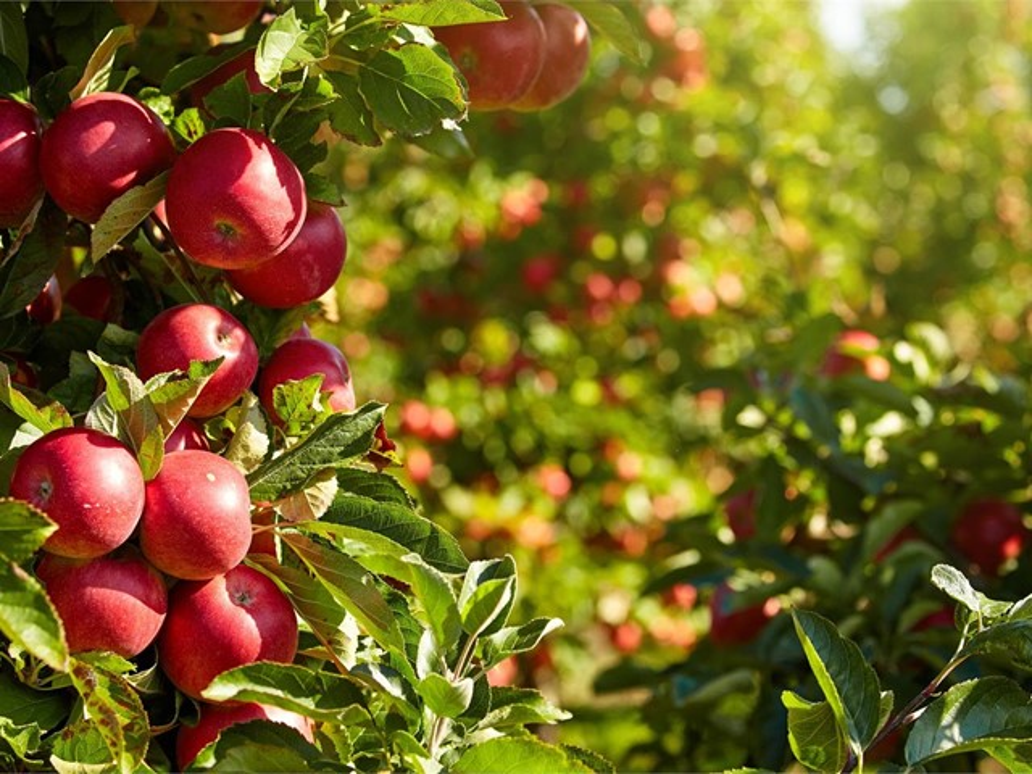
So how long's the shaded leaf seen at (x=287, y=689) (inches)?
3
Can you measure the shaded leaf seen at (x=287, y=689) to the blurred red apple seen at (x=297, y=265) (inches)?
11
